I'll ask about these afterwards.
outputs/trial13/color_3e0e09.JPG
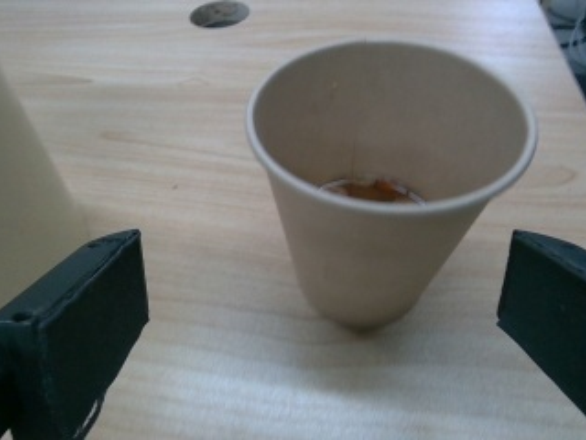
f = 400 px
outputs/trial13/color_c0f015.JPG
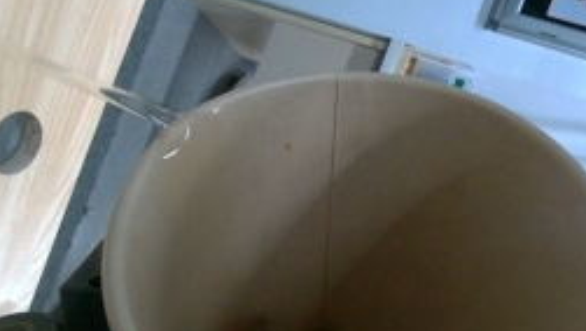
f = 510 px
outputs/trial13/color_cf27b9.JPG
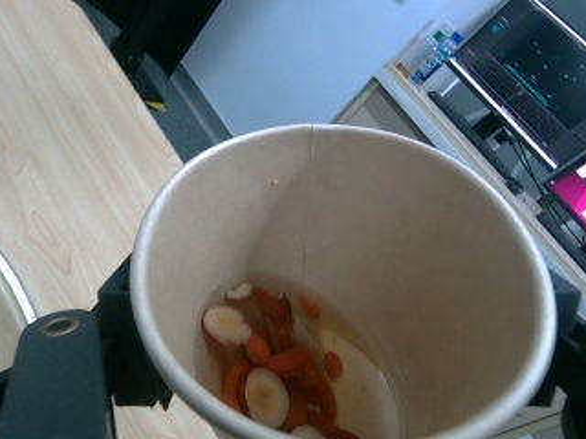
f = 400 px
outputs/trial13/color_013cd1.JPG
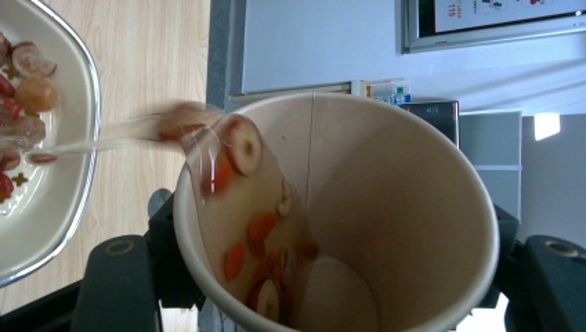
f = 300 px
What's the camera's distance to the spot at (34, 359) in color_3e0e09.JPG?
5.5 cm

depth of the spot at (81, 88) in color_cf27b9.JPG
44.8 cm

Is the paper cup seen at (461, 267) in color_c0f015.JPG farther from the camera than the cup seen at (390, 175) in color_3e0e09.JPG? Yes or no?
no

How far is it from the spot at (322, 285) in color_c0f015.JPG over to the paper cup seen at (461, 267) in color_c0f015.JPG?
4.2 cm

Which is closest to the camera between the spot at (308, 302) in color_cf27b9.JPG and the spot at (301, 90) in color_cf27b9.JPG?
the spot at (308, 302) in color_cf27b9.JPG

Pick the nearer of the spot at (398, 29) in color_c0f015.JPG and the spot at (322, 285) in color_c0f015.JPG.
the spot at (322, 285) in color_c0f015.JPG

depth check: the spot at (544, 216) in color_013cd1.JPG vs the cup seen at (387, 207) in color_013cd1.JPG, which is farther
the spot at (544, 216) in color_013cd1.JPG

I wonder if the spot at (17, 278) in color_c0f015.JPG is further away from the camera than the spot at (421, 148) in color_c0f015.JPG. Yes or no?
yes

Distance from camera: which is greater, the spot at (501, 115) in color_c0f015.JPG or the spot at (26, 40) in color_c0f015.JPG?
the spot at (26, 40) in color_c0f015.JPG

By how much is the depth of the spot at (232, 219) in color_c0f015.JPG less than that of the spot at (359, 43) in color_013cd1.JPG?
134.6 cm

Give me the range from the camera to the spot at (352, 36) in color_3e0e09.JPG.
29.5 cm

